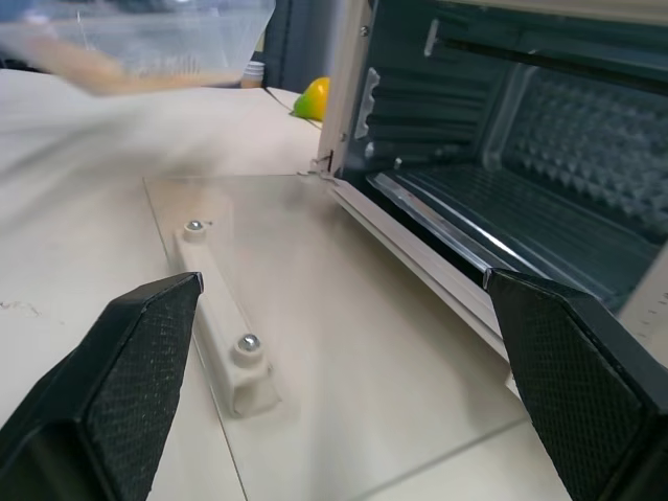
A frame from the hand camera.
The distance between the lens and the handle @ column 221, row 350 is 19.3 cm.
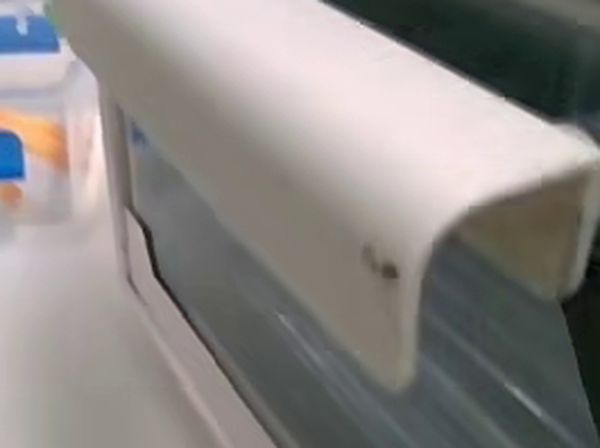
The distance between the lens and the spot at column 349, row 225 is 8.8 cm.
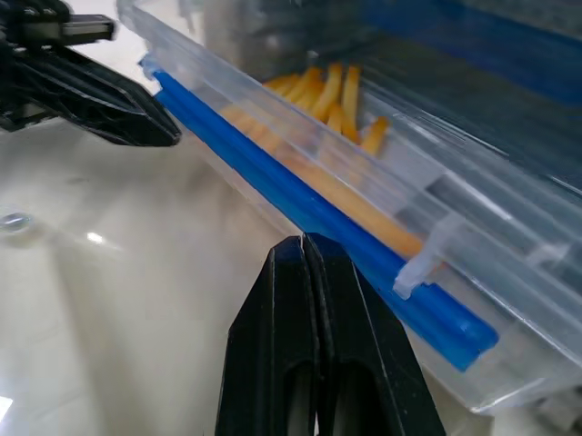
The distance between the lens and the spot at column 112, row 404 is 13.1 cm.
